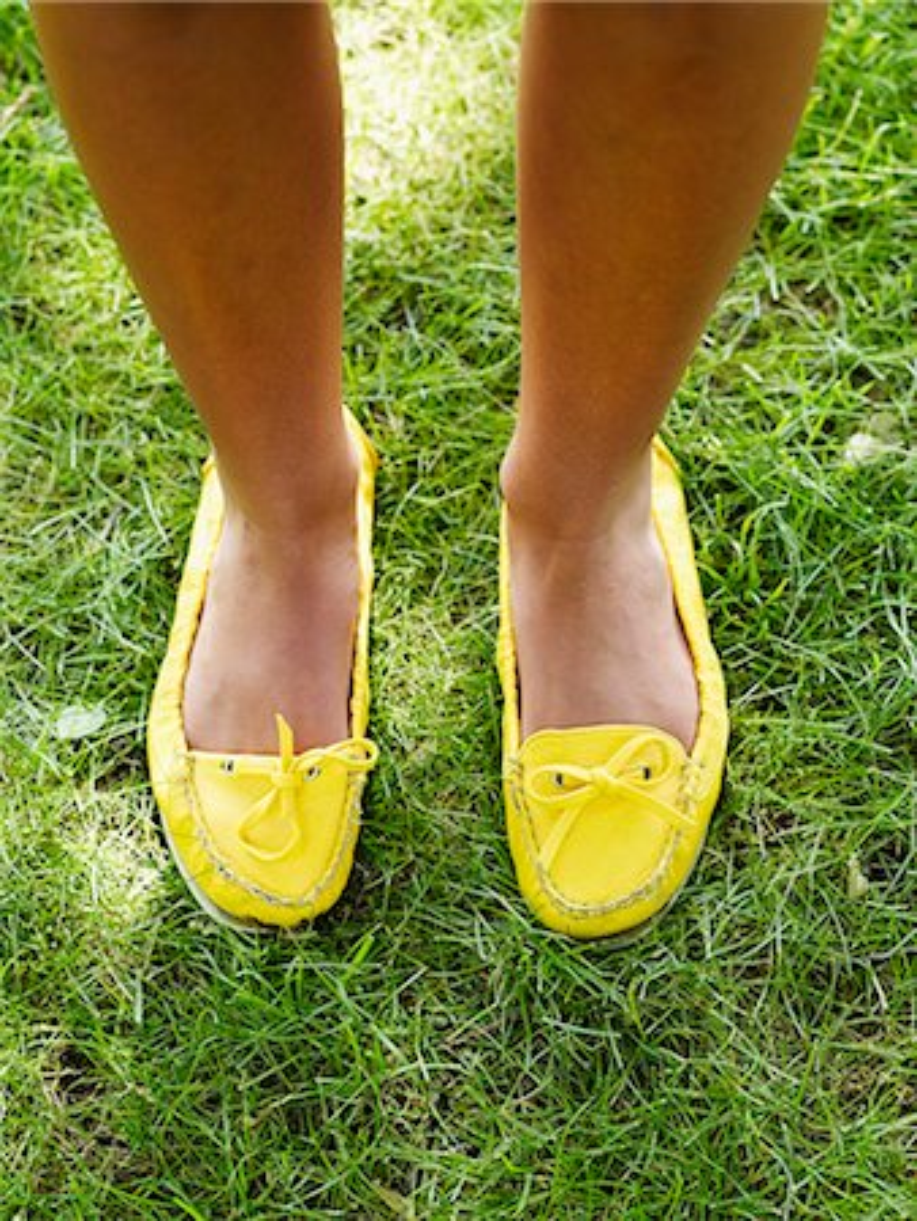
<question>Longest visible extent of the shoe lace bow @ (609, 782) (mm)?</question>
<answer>63 millimeters</answer>
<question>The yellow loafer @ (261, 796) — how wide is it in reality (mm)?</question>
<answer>89 millimeters</answer>
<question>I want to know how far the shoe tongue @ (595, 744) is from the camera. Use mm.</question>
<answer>991 millimeters</answer>
